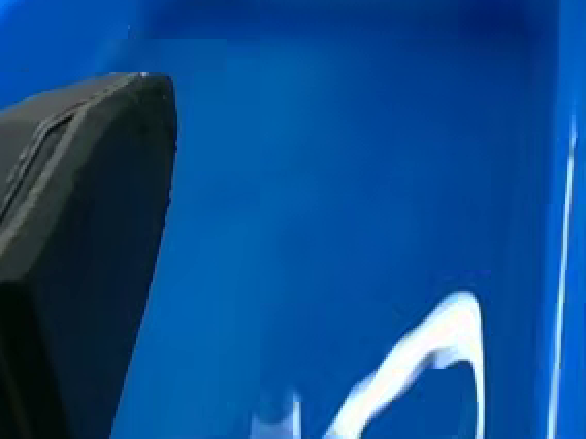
Pixel (79, 437) to pixel (89, 392), how far (cm)?
Answer: Approximately 0.4 centimeters.
Relative to the camera, is pixel (79, 437) farther off than pixel (349, 289)?
Answer: No.
Where along the depth axis is pixel (547, 242), counting from the camera (cm)?
Answer: It's roughly 19.7 centimeters from the lens.
How much distance separates the camera from pixel (91, 233) (cm)?
Answer: Approximately 7.2 centimeters.
Of pixel (89, 392) and pixel (407, 318), which lies nearer to the camera?
Answer: The closer one is pixel (89, 392).
What's the camera's distance to pixel (46, 415) (cm)?
Answer: 7.0 centimeters.
Please compute the straight-line distance between pixel (547, 242) and pixel (46, 415). (Unit: cm)
Answer: I'd say 15.2 centimeters.
